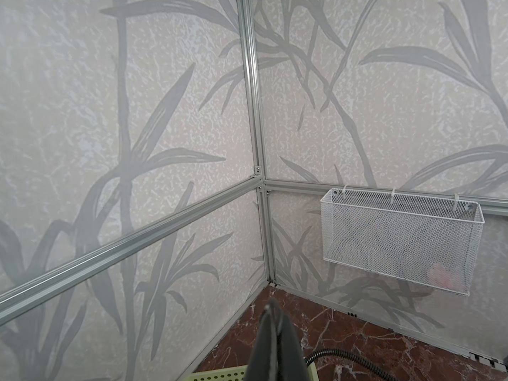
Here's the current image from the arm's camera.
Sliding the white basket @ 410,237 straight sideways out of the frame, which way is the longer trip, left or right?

Left.

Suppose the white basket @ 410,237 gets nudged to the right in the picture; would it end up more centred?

No.

